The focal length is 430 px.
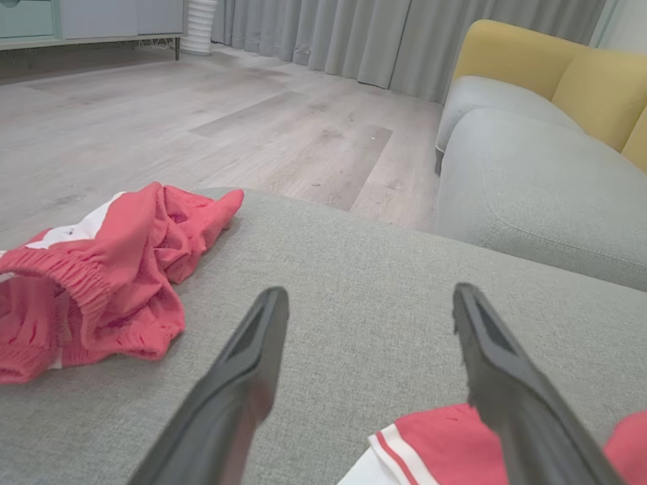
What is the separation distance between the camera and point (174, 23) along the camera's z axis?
9.036ft

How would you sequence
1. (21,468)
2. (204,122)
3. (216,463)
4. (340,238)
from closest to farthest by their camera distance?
(216,463) < (21,468) < (340,238) < (204,122)

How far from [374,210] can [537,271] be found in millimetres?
1010

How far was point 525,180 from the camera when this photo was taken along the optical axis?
2.572 feet

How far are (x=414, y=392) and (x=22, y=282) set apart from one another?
0.235 meters

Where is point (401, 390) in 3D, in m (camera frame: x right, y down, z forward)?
(0.048, 0.092, 0.257)

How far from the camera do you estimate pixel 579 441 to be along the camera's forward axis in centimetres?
5.8

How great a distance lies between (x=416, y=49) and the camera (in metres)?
3.543

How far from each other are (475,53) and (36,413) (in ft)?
9.770

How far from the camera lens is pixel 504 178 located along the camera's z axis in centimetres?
81.0

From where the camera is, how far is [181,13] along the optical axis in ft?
9.180

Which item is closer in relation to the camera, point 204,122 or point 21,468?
point 21,468

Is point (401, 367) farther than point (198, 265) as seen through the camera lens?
No

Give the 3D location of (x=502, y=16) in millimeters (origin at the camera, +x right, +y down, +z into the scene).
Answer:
(1416, -1792, 3286)

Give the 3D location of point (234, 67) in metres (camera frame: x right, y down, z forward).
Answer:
(-0.621, -1.236, 3.125)

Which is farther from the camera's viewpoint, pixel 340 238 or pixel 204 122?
pixel 204 122

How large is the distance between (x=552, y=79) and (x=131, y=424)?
2.988m

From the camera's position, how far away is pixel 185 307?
0.303 meters

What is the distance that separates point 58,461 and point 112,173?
1.250 meters

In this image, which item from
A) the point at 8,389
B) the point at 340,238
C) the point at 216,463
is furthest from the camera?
the point at 340,238

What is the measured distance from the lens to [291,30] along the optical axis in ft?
12.198

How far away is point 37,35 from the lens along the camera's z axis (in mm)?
1876

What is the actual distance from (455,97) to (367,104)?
3.363ft
